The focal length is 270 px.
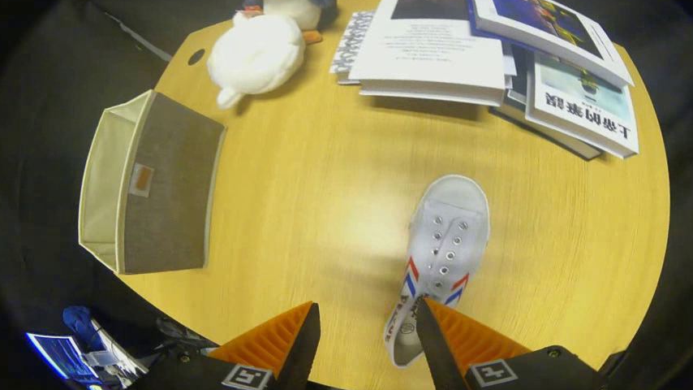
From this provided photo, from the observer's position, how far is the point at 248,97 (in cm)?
41.0

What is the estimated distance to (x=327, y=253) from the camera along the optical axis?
1.076 ft

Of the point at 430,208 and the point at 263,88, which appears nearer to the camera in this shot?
the point at 430,208

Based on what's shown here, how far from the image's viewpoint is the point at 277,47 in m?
0.302

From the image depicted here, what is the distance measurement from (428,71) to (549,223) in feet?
0.833

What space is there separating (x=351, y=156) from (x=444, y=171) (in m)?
0.120

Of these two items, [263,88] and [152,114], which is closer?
[152,114]

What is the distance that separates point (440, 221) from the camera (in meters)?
0.260

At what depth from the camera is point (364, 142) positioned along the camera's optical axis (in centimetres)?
34.2

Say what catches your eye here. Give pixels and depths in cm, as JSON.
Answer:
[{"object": "desk", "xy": [326, 223], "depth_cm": 33.5}, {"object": "fabric storage box", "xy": [152, 182], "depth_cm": 29.1}]

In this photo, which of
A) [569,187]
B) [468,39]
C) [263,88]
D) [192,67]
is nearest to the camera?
[468,39]

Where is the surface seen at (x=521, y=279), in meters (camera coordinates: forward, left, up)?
(0.259, -0.213, -0.119)

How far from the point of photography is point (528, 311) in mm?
247

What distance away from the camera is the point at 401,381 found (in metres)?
0.269

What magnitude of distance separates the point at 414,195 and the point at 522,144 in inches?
6.65

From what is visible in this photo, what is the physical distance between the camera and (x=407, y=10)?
251mm

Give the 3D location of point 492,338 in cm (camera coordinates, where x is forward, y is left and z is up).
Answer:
(8.6, -6.1, -7.1)

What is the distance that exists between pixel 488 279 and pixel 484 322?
66mm
